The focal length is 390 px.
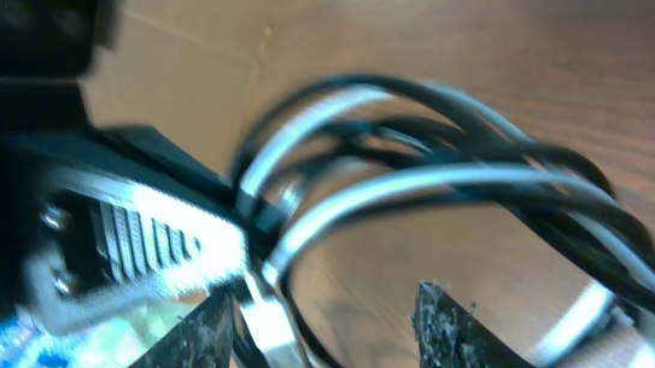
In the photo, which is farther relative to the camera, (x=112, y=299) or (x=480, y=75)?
(x=480, y=75)

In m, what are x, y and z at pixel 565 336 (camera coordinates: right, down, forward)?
(0.170, 0.109, 0.285)

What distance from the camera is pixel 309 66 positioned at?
68.9cm

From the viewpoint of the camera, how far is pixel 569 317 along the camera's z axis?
11.21 inches

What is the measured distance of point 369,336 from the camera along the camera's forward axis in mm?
442

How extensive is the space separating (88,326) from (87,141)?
6.0cm

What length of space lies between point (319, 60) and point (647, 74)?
477 millimetres

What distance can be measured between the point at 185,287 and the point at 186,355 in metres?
0.048

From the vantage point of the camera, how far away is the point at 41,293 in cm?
12.1

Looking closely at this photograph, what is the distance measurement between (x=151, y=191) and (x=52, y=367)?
96.9 cm

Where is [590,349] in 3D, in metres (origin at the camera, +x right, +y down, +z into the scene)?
(0.179, 0.113, 0.271)

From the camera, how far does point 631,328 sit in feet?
0.838

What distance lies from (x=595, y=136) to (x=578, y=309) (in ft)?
0.414

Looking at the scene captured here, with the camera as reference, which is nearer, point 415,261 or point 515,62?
point 515,62

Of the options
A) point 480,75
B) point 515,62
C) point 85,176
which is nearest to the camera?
point 85,176

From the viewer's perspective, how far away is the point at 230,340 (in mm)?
94

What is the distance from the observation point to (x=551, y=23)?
341mm

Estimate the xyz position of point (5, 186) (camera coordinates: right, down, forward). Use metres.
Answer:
(-0.097, 0.001, 0.113)

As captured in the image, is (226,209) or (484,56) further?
(484,56)

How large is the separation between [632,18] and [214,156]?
761 mm

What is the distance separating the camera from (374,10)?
1.848ft

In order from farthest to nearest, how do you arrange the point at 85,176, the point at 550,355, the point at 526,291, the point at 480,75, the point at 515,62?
the point at 480,75
the point at 515,62
the point at 526,291
the point at 550,355
the point at 85,176

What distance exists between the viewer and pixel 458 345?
7.1 centimetres
